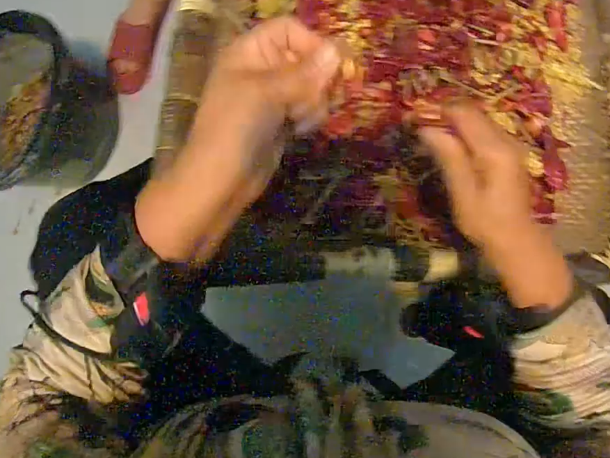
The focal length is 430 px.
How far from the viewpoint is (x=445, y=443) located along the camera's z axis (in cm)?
23.1

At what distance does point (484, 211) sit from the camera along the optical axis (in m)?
0.285

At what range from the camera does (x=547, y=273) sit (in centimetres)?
28.4

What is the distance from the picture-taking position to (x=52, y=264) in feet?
0.909

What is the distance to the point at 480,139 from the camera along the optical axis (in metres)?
0.284

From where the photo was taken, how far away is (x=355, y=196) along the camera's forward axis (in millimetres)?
439

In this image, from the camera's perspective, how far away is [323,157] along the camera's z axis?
435mm

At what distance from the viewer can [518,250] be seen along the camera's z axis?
28.2cm
